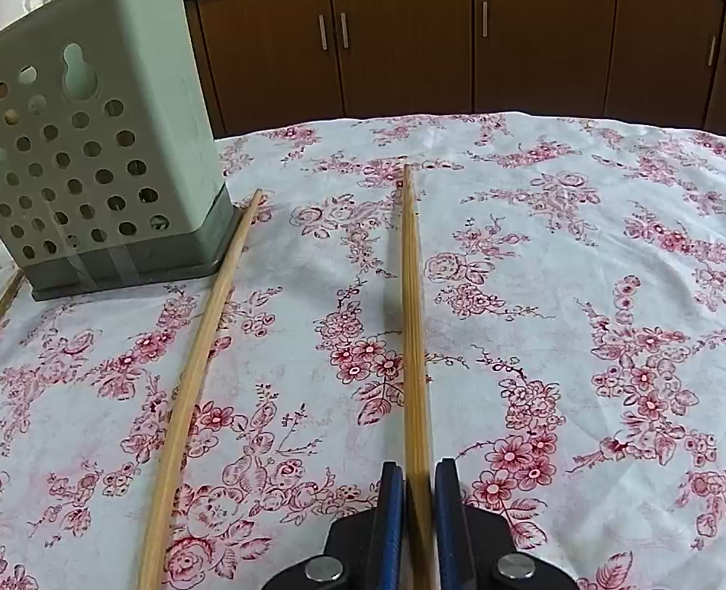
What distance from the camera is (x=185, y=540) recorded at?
0.393 ft

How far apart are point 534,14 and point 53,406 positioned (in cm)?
138.8

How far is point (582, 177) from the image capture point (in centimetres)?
25.0

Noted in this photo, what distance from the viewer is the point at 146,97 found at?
158 millimetres

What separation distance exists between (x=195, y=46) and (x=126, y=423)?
4.507 ft

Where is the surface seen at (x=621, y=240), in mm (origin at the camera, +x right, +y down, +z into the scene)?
(123, -30, 202)

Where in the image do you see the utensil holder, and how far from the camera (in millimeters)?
(77, 154), 171 millimeters

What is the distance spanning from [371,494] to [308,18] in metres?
1.34

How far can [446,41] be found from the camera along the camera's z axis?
3.876 feet

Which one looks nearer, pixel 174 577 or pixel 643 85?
pixel 174 577

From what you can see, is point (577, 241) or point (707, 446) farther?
point (577, 241)

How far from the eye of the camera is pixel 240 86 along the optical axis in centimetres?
129.0

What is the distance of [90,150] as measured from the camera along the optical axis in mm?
171

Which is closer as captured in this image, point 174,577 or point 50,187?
point 174,577

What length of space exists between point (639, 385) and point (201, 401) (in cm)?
15.3

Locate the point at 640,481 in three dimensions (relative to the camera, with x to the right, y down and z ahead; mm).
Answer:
(81, 53, 113)

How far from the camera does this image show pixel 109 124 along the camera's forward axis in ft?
0.54

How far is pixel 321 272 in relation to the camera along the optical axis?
0.20m
